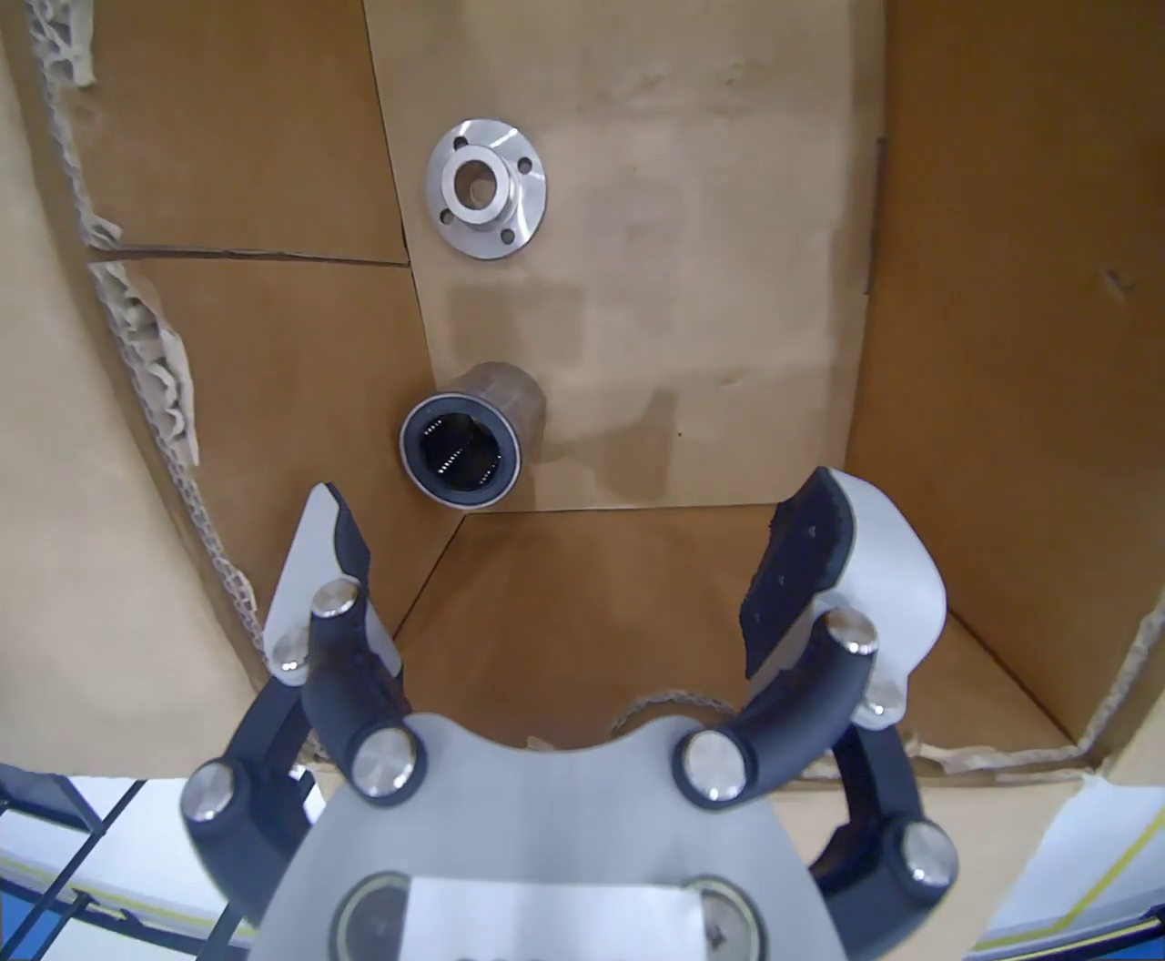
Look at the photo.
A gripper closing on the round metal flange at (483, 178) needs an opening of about 2.1 inches.
